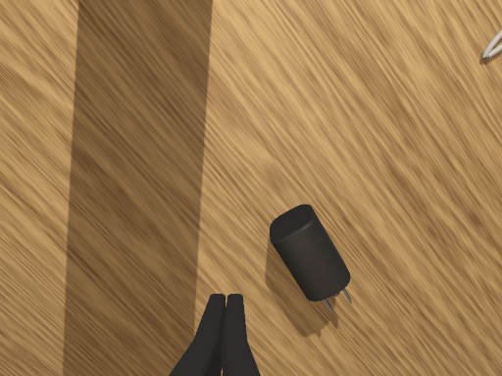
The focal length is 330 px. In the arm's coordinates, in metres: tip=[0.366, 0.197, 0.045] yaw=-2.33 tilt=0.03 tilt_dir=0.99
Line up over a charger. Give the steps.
Charger: pixel (310, 254)
Going straight down, the gripper lands at: (242, 221)
Gap right in the image ≈ 0.038 m
Gap up in the image ≈ -0.004 m
Image right, in the arm's axes = (cos(yaw), sin(yaw)) = (cos(-2.33), sin(-2.33)) = (-0.688, -0.725)
Image up, in the arm's axes = (-sin(yaw), cos(yaw)) = (0.725, -0.688)
Move = gap right × image right + gap up × image up = 0.038 × (-0.688, -0.725) + (-0.004) × (0.725, -0.688) = (-0.029, -0.025) m
New position = tip + move = (0.366, 0.197) + (-0.029, -0.025) = (0.337, 0.172) m
Distance to move = √((-0.029)² + (-0.025)²) = 0.038 m
Lined up already (within 0.02 m)? 0.038 ≥ 0.02, so no
